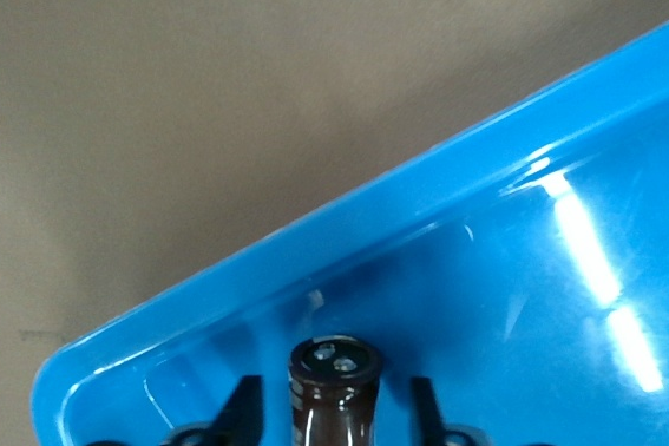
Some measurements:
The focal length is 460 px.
Looking at this frame, how far are the fingertips from the dark brown electrolytic capacitor at (333, 427)? Reply in plain English.
Distance from the fingertips to the dark brown electrolytic capacitor at (333, 427): 4.1 centimeters.
